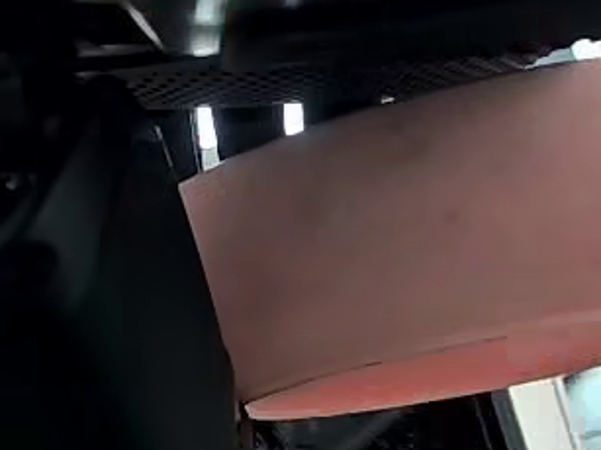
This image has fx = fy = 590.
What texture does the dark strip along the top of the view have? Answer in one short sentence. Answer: It has a mesh-like, perforated texture.
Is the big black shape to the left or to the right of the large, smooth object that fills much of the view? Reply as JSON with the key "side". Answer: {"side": "left"}
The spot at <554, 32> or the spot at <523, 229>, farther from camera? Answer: Ranking the spot at <554, 32> and the spot at <523, 229> by depth, the farther comes out as the spot at <523, 229>.
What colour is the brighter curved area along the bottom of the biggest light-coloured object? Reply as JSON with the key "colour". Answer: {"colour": "coral red"}
